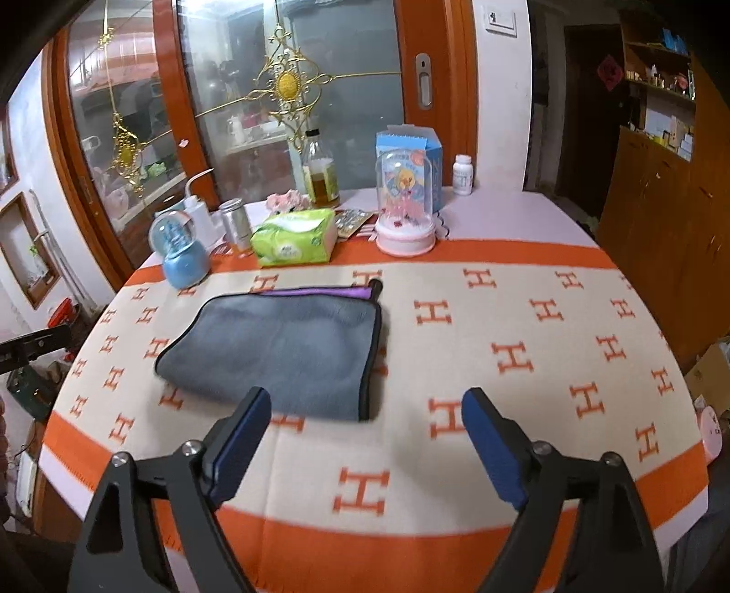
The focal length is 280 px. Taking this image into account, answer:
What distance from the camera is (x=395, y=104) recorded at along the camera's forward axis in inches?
22.88

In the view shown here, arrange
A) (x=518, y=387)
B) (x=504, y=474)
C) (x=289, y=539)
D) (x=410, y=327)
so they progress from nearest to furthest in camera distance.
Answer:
(x=504, y=474)
(x=289, y=539)
(x=518, y=387)
(x=410, y=327)

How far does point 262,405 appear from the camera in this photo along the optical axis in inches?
4.06

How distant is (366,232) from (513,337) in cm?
34.2

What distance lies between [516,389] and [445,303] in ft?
0.509

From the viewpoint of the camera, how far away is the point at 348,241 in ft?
1.691

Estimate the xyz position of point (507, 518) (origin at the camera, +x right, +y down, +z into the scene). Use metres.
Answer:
(0.126, 0.184, 0.176)

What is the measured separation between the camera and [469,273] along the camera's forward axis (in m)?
0.415

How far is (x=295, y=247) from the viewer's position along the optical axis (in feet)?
1.438

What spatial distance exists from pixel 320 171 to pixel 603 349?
63.3 cm

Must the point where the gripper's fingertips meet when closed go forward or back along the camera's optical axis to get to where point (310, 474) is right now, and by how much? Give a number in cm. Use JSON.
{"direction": "forward", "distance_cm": 10.1}

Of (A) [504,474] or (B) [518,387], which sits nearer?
(A) [504,474]

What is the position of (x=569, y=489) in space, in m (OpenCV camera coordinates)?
(0.062, 0.054, 0.055)

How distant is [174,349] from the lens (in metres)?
0.323

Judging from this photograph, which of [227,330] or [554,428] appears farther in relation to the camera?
[227,330]

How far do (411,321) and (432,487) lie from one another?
0.679 ft

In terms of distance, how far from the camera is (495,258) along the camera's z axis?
1.444 feet

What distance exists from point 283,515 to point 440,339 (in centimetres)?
26.4

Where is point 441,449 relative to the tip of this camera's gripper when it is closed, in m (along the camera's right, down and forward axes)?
(0.071, 0.093, 0.108)

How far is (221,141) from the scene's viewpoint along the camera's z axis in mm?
643

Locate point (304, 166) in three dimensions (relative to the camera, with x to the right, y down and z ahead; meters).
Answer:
(-0.141, -0.335, 0.562)

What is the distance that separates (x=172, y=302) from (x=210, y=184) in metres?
0.485

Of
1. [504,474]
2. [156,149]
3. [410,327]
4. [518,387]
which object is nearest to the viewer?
[504,474]

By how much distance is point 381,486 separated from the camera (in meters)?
0.218

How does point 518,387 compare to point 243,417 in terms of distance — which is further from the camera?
point 518,387

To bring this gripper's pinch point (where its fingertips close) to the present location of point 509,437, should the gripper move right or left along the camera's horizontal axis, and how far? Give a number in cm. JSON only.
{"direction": "right", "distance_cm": 4.5}

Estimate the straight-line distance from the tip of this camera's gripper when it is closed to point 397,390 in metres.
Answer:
0.170
